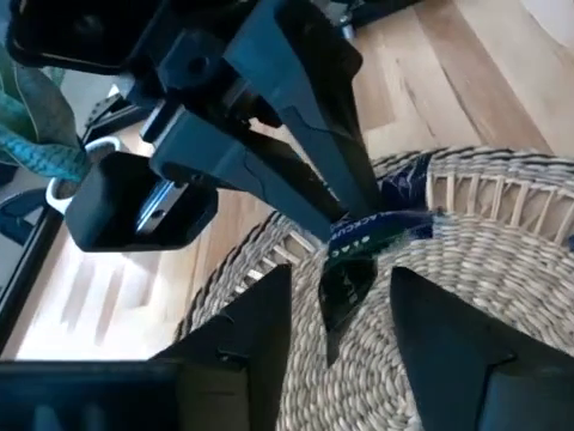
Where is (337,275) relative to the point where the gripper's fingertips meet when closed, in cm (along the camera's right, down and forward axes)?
(-0.2, -0.1, 1.3)

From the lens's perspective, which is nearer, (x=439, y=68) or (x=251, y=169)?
(x=251, y=169)

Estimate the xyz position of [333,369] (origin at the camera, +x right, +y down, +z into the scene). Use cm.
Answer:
(3.0, 9.8, 24.5)

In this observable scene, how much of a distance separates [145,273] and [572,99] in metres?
0.410

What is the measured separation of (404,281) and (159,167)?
9.8cm

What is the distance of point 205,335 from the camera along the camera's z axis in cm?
6.6

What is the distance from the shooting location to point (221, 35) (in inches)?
5.75

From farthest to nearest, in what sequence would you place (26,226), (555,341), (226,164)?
(26,226) > (555,341) > (226,164)

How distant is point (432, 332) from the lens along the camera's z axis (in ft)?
0.252

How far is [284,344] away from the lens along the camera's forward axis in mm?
88

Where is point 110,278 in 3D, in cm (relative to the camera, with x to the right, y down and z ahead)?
(-18.1, 6.5, 41.1)

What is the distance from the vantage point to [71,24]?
126mm

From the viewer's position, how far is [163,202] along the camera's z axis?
17.8 cm

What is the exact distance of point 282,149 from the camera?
16.4cm

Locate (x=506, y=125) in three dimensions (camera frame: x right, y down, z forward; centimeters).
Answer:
(18.2, -7.5, 30.9)

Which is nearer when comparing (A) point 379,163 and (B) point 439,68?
(A) point 379,163

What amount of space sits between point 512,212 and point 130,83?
241 mm

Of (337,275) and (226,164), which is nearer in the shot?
(337,275)

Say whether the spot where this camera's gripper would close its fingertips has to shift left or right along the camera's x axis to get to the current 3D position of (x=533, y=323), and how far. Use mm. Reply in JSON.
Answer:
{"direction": "right", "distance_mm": 122}

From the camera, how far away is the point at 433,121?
34.9 cm

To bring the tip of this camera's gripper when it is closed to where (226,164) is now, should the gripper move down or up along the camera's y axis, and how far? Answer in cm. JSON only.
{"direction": "up", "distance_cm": 3.8}

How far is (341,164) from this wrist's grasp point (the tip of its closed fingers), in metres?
0.039

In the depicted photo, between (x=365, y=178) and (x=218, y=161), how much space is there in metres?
0.053

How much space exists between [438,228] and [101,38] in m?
0.230

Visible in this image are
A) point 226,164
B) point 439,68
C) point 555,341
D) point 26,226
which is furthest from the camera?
point 26,226

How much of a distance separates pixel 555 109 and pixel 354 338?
0.243 m

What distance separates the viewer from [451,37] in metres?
0.415
